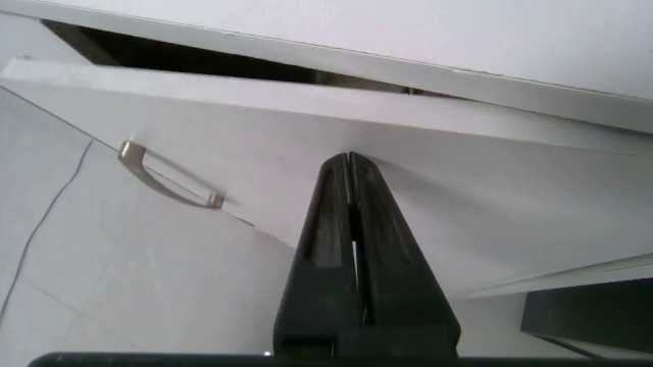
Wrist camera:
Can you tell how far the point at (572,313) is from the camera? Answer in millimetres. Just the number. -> 602
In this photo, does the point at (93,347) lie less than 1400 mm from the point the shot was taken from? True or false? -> True.
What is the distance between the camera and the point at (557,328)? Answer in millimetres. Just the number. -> 635
